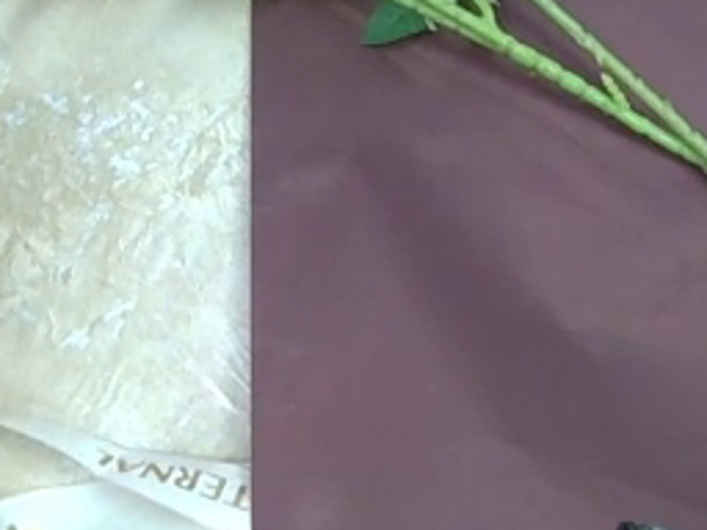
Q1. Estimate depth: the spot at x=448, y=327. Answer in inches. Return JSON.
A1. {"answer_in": 13.9}

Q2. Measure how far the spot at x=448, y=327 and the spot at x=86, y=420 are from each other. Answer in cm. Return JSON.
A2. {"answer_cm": 12.2}

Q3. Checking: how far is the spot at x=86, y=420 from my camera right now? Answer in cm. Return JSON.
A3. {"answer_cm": 34.8}

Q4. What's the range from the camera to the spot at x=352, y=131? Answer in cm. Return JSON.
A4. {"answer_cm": 36.6}

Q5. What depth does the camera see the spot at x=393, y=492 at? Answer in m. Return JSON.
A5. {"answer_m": 0.339}

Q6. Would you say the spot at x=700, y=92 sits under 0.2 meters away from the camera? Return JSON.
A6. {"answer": false}

